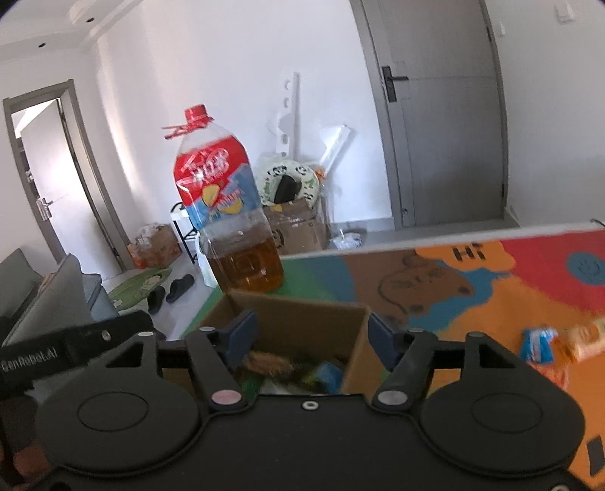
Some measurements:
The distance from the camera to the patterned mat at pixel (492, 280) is 0.34 metres.
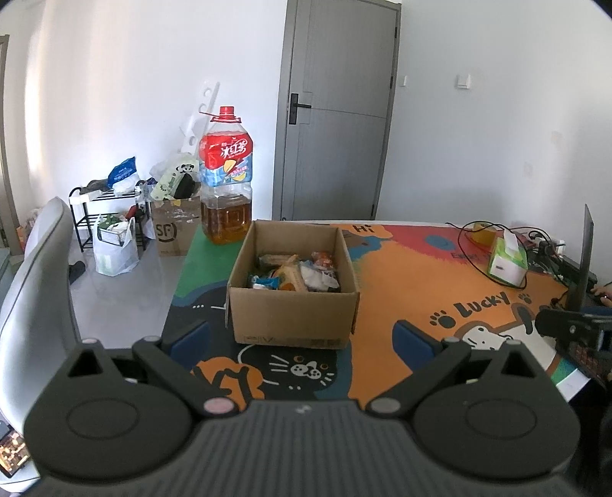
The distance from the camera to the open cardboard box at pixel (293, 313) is 0.33 metres.
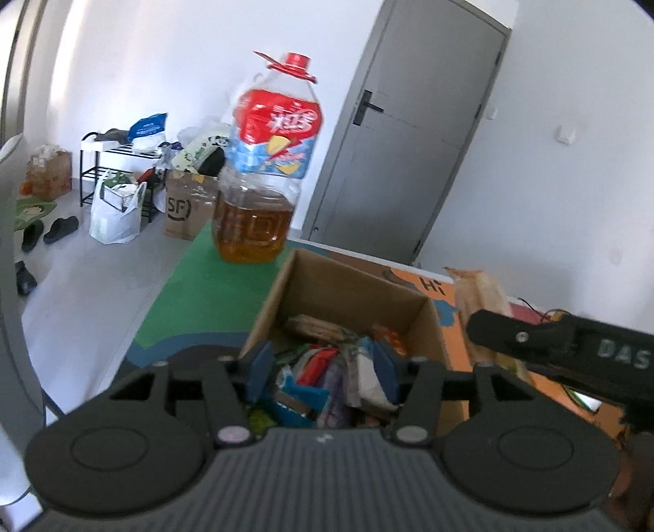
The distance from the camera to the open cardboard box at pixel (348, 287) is 0.31 metres.
